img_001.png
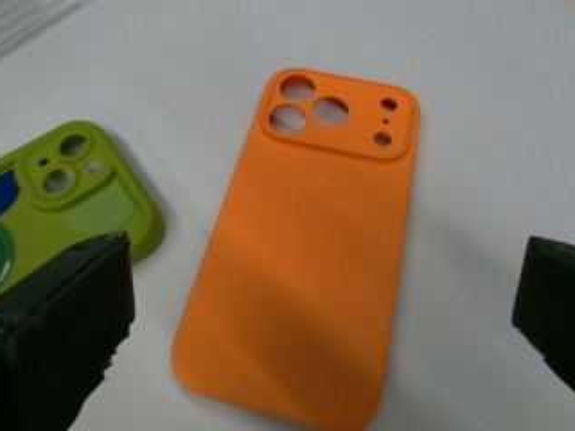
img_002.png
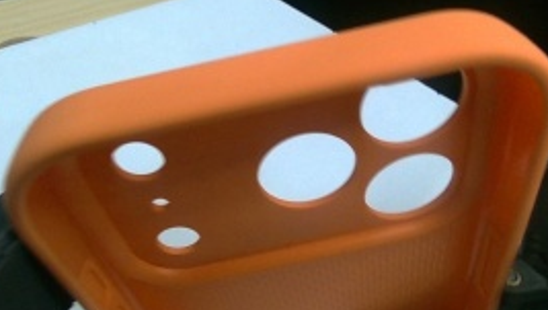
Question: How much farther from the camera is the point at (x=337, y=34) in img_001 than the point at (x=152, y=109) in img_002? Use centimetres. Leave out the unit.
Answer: 16.6

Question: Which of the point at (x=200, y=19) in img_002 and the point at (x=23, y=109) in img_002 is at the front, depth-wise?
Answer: point at (x=23, y=109) in img_002

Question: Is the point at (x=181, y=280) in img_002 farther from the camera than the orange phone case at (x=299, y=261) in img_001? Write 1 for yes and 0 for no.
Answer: 0

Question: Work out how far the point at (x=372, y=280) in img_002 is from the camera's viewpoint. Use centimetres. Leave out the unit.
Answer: 8.8

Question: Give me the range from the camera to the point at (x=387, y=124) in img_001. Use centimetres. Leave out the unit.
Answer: 17.5

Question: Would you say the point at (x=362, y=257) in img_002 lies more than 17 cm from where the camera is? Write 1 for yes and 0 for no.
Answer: 0

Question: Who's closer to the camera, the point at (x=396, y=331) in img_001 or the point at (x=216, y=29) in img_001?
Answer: point at (x=396, y=331) in img_001

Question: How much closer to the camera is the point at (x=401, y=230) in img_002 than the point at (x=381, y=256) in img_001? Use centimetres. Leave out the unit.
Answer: 7.1

